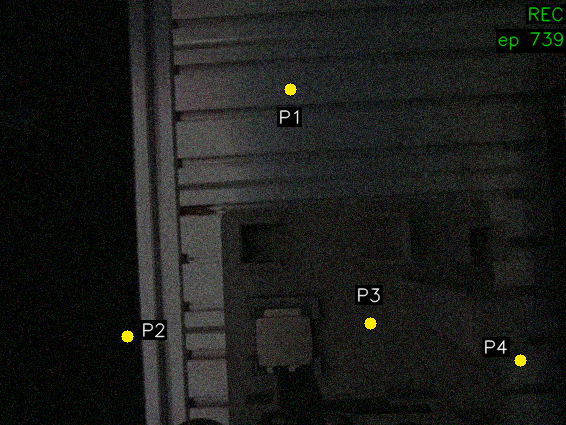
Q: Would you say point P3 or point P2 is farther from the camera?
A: That's point P2.
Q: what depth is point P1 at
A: It's roughly 37.1 centimetres from the lens.
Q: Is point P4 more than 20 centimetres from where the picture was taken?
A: yep
